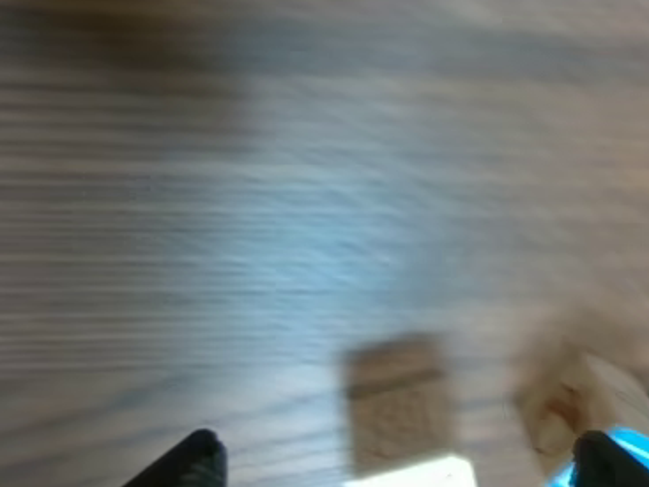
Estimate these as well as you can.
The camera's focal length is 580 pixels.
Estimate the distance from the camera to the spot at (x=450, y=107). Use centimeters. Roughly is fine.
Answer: 12
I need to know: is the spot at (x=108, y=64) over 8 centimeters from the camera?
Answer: Yes
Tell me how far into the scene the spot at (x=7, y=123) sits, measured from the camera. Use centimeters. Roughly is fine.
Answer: 12
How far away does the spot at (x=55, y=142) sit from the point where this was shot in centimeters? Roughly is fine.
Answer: 12
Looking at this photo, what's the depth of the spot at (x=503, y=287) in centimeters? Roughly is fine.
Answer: 15
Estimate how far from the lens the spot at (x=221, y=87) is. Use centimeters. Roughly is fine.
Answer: 12
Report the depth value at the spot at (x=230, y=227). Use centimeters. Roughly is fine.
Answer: 13
